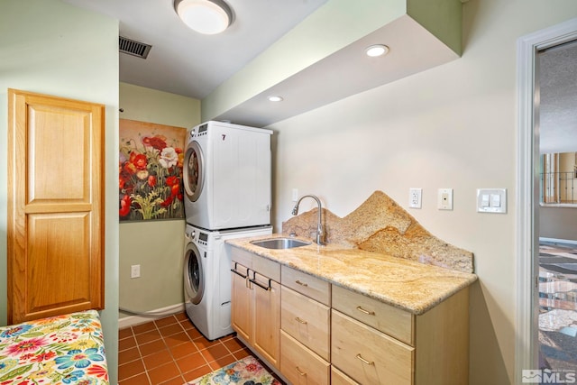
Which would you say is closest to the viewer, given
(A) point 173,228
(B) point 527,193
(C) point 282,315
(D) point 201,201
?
(B) point 527,193

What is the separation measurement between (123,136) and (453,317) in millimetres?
2870

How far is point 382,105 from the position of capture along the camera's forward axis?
1739 millimetres

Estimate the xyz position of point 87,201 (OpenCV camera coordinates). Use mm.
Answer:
(-1099, 49, 1408)

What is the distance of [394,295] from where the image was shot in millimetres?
1063

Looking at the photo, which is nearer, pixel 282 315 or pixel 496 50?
pixel 496 50

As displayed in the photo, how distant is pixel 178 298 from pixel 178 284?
6.2 inches

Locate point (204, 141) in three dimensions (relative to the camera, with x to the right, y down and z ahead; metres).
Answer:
(-0.74, -0.45, 2.26)

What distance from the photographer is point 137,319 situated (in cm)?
251

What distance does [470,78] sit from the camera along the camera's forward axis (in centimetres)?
135

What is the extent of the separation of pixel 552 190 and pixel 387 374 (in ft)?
30.0

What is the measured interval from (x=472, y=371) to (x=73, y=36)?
2773 mm

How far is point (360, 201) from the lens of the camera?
1907mm

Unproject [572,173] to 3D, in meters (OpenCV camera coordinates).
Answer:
(7.45, -0.50, 6.75)

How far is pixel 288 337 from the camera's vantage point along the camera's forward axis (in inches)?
62.6

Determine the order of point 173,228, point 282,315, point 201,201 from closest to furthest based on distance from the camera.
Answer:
1. point 282,315
2. point 201,201
3. point 173,228

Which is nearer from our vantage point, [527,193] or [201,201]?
[527,193]

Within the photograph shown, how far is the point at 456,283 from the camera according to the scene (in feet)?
3.97

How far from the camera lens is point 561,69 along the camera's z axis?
2156 mm

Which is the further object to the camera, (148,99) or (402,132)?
(148,99)

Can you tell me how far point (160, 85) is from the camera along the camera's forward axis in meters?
2.48

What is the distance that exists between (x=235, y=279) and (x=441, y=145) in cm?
178

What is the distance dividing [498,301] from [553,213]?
7531 millimetres
